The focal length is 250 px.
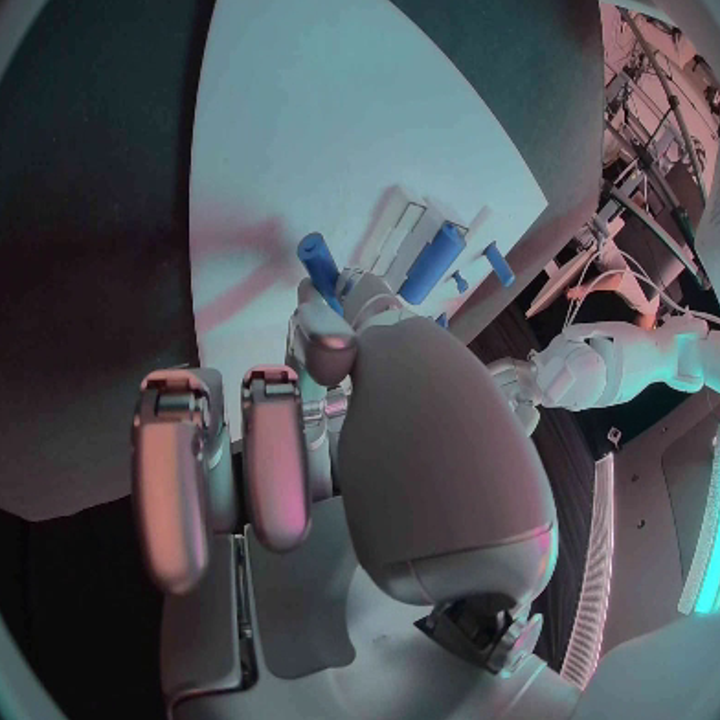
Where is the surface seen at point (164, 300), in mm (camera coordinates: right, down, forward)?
(-108, -25, 110)

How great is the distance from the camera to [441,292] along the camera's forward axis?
288 millimetres

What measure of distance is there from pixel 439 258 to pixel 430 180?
44 mm

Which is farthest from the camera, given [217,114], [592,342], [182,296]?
[592,342]

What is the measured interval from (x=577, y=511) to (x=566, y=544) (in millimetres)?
369

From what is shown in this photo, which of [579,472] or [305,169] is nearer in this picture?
[305,169]

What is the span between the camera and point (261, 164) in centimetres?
8.6

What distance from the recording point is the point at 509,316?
2.067 meters

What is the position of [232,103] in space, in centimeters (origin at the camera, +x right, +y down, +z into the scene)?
(-4.6, -7.2, 6.2)

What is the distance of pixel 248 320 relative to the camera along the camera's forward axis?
0.157 meters

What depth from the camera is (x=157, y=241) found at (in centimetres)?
8.6

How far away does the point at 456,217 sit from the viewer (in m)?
0.187

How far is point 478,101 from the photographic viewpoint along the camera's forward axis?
105mm

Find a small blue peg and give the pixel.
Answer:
(318, 259)

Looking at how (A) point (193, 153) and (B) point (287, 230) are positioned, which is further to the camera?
(B) point (287, 230)

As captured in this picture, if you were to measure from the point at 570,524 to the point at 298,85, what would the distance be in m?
2.346

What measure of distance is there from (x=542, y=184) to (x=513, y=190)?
7.3cm

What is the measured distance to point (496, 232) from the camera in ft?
0.800
